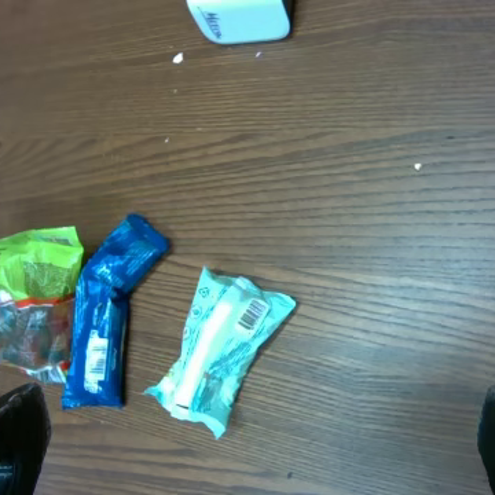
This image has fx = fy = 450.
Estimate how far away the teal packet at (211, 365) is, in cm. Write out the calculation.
True size ≈ 12.0 cm
Edge pixels: (186, 420), (251, 282)
Apparent size = √((251 - 186)² + (420 - 282)²) = 153 px
Depth = focal length × true size / apparent size = 450 × 12.0 / 153 = 35.3 cm
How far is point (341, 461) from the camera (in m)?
0.34
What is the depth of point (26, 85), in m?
0.54
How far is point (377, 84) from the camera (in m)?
0.38
